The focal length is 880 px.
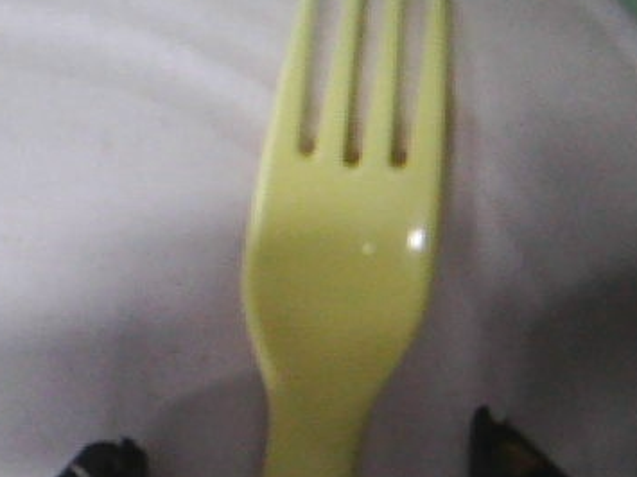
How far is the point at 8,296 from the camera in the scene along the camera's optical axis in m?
0.130

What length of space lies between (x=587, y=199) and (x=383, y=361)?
1.32 inches

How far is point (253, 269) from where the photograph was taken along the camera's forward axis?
11.9 cm

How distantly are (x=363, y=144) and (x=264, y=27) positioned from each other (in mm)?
21

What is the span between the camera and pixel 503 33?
11.4 cm

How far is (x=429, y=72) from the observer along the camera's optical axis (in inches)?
4.53

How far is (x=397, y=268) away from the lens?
0.385ft

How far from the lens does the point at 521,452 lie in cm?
10.5

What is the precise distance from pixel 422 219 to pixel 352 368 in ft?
0.073

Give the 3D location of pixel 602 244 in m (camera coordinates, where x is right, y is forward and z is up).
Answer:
(0.036, 0.113, -0.001)

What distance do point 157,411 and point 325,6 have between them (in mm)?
63

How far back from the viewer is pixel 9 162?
127 mm

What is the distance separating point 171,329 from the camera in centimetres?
13.0

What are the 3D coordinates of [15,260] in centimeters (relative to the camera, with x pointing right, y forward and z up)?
(-4.5, 12.9, -0.3)

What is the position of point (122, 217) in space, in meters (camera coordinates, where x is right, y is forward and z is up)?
(-0.029, 0.128, 0.003)

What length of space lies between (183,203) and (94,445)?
0.124ft

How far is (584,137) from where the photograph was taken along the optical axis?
0.113 m

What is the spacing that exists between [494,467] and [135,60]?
0.240ft
